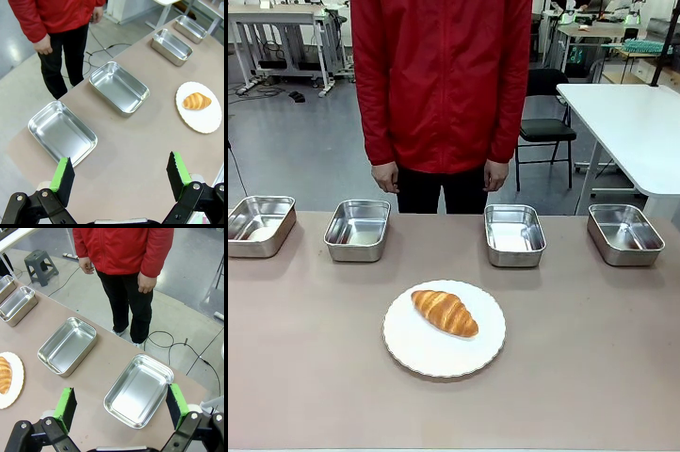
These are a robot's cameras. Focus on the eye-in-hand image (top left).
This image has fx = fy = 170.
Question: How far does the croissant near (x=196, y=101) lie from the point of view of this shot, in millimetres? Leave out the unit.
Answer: 572

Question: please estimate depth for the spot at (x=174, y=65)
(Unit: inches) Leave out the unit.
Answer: 27.3

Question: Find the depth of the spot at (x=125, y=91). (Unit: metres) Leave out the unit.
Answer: 0.596

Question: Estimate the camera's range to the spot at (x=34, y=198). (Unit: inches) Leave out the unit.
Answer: 3.5

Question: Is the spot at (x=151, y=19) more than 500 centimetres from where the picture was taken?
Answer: No

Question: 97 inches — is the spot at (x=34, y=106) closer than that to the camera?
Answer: Yes

